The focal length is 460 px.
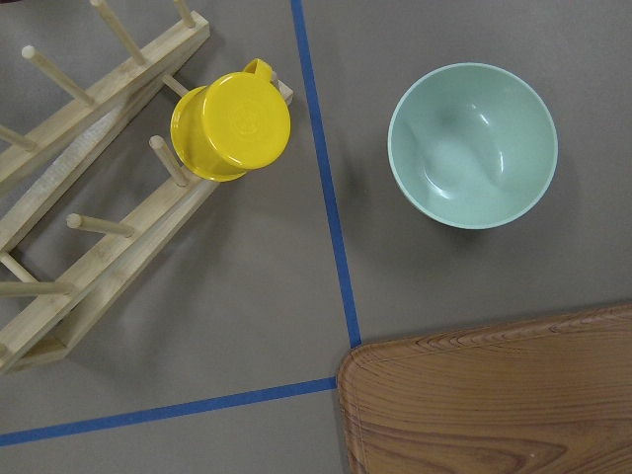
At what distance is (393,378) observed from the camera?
0.390 meters

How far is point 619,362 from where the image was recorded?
39.1cm

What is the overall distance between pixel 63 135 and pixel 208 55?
151 mm

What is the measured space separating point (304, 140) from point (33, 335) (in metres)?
0.265

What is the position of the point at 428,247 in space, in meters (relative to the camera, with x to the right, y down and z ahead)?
(0.100, 0.007, 0.413)

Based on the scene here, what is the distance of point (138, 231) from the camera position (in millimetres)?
349

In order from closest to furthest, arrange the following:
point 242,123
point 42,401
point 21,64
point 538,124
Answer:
point 242,123
point 538,124
point 42,401
point 21,64

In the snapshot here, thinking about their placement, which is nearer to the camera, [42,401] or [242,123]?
[242,123]

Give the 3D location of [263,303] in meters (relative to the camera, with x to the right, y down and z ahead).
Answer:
(-0.047, 0.057, 0.408)

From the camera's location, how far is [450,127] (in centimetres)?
41.1

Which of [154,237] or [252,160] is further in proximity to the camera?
[154,237]

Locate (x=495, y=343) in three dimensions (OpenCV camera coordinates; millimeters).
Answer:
(153, 88, 393)

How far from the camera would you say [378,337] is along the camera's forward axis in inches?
15.92

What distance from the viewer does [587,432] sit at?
0.385 metres

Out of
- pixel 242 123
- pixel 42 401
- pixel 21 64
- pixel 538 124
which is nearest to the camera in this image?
pixel 242 123

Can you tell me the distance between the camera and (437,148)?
41.4 centimetres

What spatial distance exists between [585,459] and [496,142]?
0.916 feet

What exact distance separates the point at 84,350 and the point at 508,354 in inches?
14.51

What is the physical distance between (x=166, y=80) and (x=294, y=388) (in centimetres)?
30.0

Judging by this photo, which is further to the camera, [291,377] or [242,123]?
[291,377]

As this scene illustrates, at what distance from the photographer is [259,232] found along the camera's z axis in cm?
41.5

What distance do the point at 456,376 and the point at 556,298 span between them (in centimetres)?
11.4

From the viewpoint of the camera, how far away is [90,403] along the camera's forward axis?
0.400 metres
